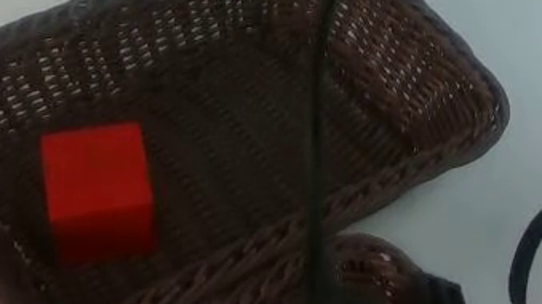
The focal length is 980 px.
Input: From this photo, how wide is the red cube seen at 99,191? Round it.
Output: The red cube seen at 99,191 measures 2 in across.
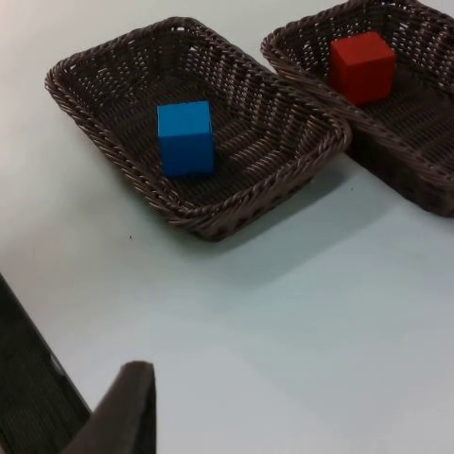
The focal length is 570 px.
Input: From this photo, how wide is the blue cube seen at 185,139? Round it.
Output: The blue cube seen at 185,139 measures 2 in across.
